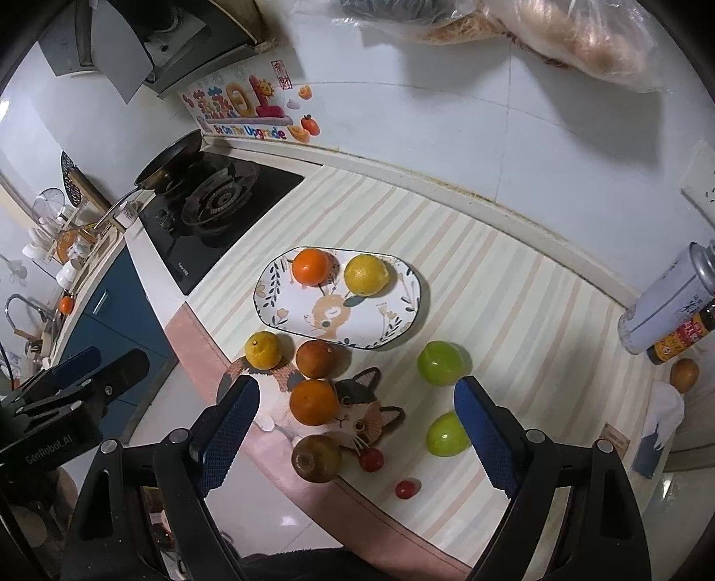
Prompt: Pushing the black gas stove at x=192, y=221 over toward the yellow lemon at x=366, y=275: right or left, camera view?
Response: right

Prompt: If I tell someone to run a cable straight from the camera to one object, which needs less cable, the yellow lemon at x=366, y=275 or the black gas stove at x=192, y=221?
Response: the yellow lemon

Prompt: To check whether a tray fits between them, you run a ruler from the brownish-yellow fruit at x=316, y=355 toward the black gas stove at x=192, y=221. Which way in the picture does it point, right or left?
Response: left

